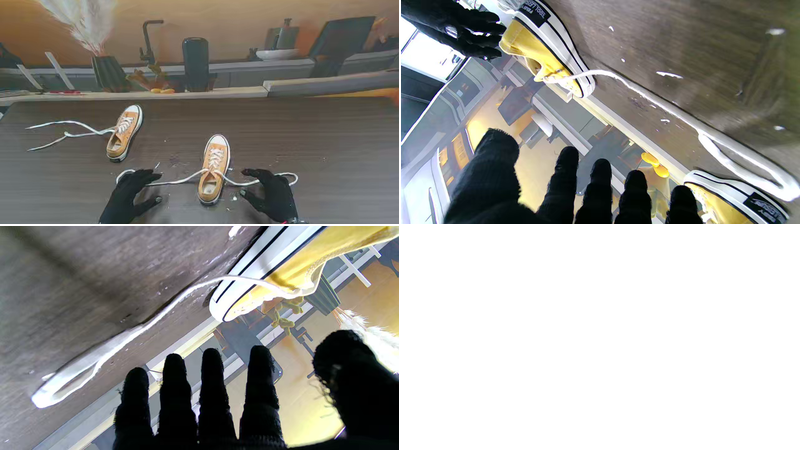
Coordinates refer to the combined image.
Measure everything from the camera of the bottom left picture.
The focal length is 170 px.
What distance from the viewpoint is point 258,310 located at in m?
0.570

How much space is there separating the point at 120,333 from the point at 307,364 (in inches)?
24.24

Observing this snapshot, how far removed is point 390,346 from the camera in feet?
1.982

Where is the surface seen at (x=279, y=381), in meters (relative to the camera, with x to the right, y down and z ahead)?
(0.272, 0.135, 0.562)

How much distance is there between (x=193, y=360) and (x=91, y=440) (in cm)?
36.6

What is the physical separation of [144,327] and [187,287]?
6.2 cm

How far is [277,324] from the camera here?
572mm

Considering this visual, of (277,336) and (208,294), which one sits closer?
(208,294)

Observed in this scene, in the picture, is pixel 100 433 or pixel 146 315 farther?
pixel 100 433

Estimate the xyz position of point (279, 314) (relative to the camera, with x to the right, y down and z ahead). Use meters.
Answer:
(0.276, -0.090, 0.575)

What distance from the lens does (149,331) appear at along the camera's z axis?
0.226 metres

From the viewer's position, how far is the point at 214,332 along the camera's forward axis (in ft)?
1.820

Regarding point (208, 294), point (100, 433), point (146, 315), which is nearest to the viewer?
point (146, 315)

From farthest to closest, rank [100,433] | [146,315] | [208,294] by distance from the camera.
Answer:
[100,433]
[208,294]
[146,315]

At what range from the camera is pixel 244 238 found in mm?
143

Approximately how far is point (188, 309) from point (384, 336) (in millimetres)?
776

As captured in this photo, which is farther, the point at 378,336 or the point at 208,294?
the point at 378,336

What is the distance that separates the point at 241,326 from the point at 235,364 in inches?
4.98

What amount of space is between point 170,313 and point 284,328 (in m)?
0.486

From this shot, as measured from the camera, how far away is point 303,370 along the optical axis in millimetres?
572

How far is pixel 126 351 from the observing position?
23.9 centimetres

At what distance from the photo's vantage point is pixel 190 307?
270 millimetres

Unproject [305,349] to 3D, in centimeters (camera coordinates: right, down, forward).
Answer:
(36.5, 3.1, 57.6)
